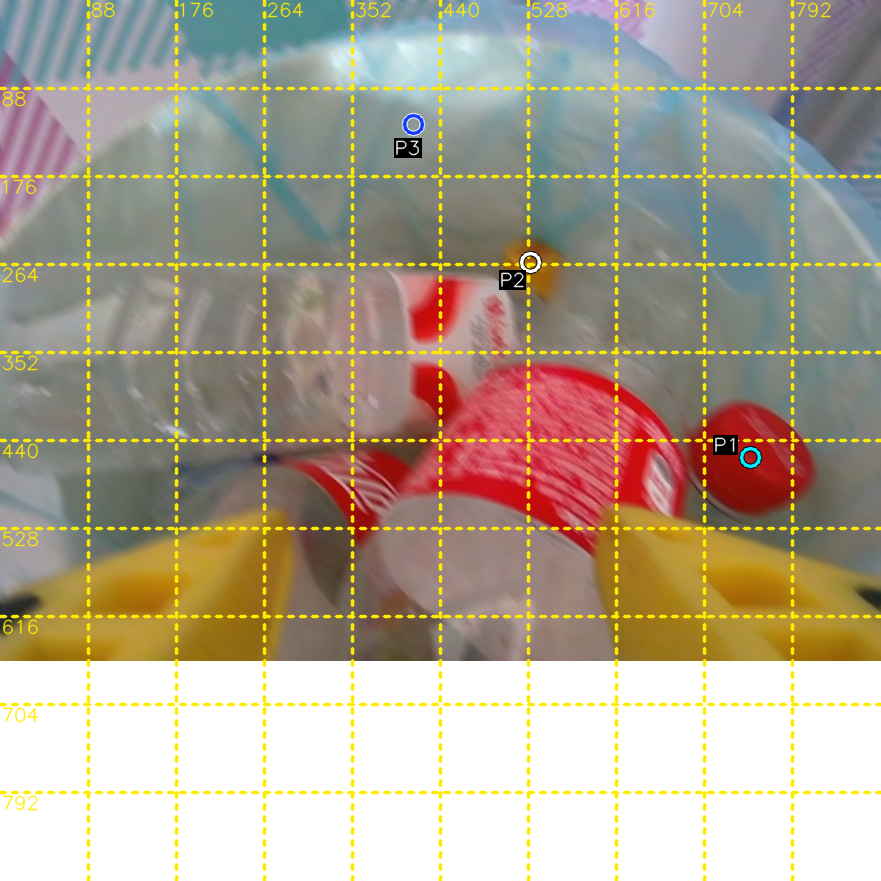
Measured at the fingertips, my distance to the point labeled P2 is 196 mm.
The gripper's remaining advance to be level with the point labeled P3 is 186 mm.
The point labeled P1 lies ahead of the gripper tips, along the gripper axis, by 48 mm.
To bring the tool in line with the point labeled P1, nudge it right.
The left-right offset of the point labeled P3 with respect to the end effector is 11 mm left.
